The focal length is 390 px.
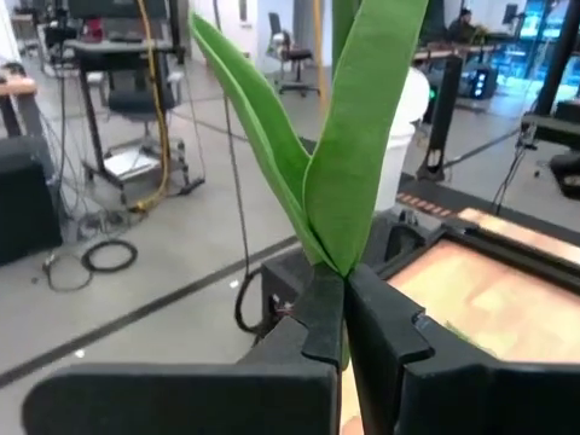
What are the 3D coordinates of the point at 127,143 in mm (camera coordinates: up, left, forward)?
(606, 1322, 3248)

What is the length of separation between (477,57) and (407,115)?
393.8 centimetres

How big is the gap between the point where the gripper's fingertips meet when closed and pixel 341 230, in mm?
20

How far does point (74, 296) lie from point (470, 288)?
1.835 m

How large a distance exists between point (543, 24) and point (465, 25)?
957 millimetres

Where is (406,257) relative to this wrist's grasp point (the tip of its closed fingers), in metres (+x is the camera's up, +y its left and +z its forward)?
(-0.052, -0.194, 0.582)

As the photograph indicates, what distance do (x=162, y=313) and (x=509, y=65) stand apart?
18.996 ft

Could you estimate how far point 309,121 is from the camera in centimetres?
466.3

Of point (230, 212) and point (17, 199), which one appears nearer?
point (17, 199)

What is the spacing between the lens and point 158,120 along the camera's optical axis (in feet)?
9.348

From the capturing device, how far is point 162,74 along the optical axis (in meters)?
2.702

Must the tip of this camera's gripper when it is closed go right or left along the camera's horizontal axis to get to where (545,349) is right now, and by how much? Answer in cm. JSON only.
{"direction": "right", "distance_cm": 33.9}

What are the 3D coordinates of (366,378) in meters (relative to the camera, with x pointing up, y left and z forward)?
(-0.034, -0.016, 0.081)

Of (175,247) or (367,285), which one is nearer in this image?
(367,285)

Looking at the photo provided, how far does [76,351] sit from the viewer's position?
1597 millimetres

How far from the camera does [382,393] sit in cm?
7.0

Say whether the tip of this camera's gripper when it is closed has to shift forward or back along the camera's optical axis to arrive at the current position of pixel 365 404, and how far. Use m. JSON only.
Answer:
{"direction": "back", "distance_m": 0.026}

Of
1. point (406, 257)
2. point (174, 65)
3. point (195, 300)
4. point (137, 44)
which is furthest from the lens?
point (174, 65)

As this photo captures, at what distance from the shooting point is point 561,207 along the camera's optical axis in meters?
2.829

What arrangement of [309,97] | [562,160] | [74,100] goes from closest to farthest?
[562,160] → [74,100] → [309,97]

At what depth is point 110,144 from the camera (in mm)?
3351

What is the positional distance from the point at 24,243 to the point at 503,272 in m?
2.294

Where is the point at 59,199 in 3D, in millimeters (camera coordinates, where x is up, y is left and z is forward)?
(100, 1313, 2281)

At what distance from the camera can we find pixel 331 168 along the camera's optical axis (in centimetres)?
9.4

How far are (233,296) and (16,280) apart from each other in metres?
1.084

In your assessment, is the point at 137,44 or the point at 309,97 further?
the point at 309,97

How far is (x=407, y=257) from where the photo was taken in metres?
0.690
